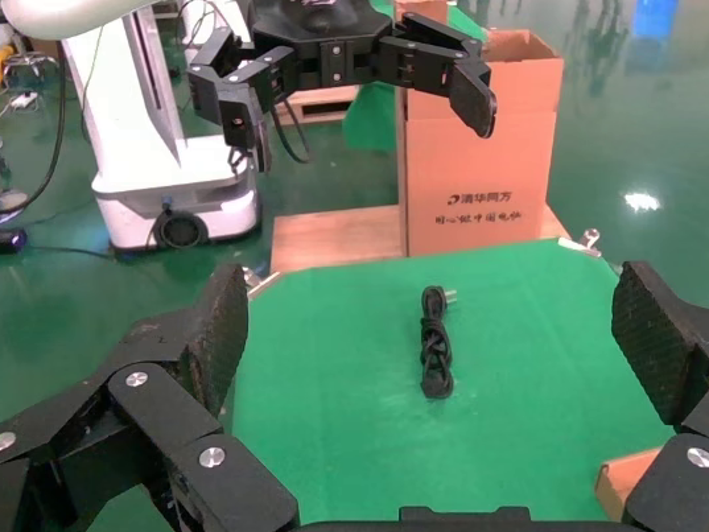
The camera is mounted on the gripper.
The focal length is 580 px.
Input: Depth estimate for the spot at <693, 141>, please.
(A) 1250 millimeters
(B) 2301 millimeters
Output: B
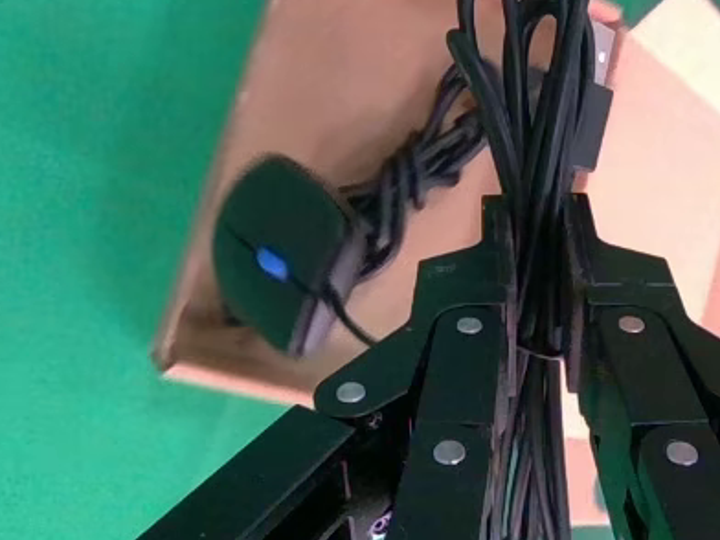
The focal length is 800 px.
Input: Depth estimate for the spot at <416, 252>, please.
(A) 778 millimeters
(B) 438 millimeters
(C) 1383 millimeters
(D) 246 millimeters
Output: B
